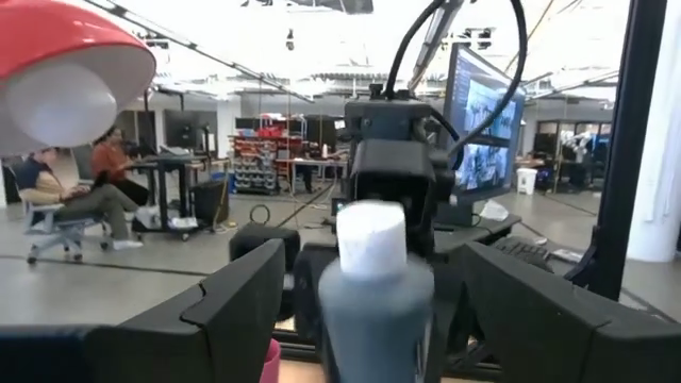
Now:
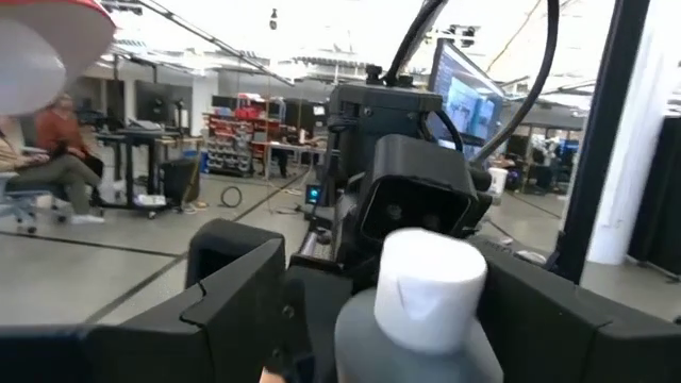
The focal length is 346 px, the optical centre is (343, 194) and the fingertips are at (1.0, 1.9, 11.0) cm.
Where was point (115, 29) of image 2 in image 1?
[155, 63]
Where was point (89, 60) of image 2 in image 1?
[134, 93]
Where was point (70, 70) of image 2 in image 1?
[120, 104]
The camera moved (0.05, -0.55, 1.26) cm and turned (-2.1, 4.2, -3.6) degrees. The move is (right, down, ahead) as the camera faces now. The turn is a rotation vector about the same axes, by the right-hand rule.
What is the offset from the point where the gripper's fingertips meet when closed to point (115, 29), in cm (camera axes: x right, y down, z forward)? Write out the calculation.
In image 1: (155, 63)
Lens distortion: small, but the parallax is too slight for a reliable depth
Depth by eye ≈ 21.3 cm
Right of the camera ≈ -14.2 cm
Down from the camera ≈ -10.3 cm
Offset = (right, down, depth) - fingertips = (-14.2, -10.3, 21.3) - (1.0, 1.9, 11.0) = (-15.2, -12.2, 10.3) cm
If I closed now, would that point be between the fingertips? no
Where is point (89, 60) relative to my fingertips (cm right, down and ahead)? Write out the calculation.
In image 1: (134, 93)
Lens distortion: small
With the camera's turn undone = (134, 93) rotated by (2.1, -4.2, 3.6) degrees = (103, 59)
Parallax in x = 103 - 89 = 14 px
Pixels from centre = 103 - 343 = -240 px
Depth = (focal length · move right - pixels from centre · move ahead) / parallax = (346 · 0.05 - (-240) · 1.26) / 14 = (17.3 - (-302.4)) / 14 = 319.7 / 14 = 22.8 cm
Right of the camera ≈ -17.0 cm
Down from the camera ≈ -9.0 cm
Offset = (right, down, depth) - fingertips = (-17.0, -9.0, 22.8) - (1.0, 1.9, 11.0) = (-18.0, -10.9, 11.8) cm
If I closed now, would that point be between the fingertips? no
